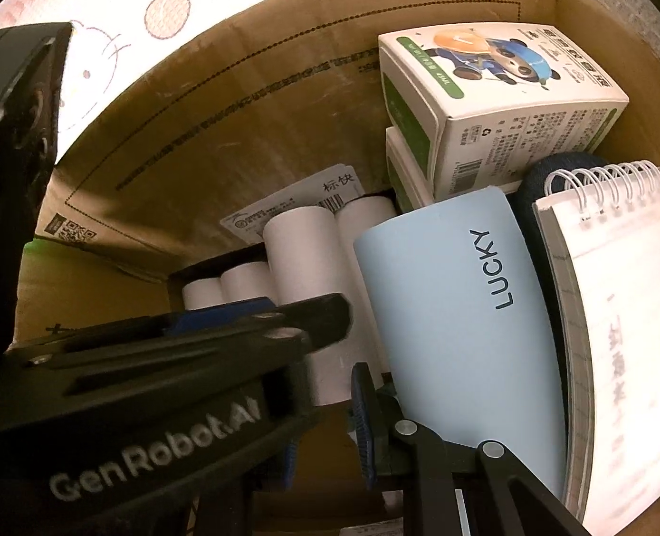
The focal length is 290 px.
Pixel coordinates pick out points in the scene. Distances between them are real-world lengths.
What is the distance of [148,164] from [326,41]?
8.5 cm

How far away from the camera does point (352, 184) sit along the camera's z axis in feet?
0.518

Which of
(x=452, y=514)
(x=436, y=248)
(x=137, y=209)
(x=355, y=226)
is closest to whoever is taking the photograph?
(x=452, y=514)

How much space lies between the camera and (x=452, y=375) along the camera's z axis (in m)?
0.080

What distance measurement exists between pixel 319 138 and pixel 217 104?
0.157ft

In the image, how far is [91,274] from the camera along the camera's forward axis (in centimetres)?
12.9

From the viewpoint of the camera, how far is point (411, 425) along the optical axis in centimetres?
7.6

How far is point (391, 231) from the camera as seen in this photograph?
95 mm

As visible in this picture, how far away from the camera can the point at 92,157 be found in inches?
3.30

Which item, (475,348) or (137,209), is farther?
(137,209)

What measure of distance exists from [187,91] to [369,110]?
75 mm

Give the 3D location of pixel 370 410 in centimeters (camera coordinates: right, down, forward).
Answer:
(1.3, 4.5, 8.5)

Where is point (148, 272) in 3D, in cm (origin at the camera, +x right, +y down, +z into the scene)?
(-12.1, 0.1, 17.1)

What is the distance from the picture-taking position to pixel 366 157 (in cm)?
14.2

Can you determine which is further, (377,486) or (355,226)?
(355,226)

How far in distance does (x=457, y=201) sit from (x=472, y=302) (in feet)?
0.110

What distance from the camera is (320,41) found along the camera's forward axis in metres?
0.081

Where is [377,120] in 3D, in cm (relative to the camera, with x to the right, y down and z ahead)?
(2.2, -6.7, 12.1)

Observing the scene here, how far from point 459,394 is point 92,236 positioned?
7.12 inches

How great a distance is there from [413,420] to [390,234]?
0.202 feet

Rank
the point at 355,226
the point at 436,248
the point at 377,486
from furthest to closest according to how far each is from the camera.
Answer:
1. the point at 355,226
2. the point at 436,248
3. the point at 377,486

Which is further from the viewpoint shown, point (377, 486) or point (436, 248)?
point (436, 248)

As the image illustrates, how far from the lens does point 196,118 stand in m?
0.093
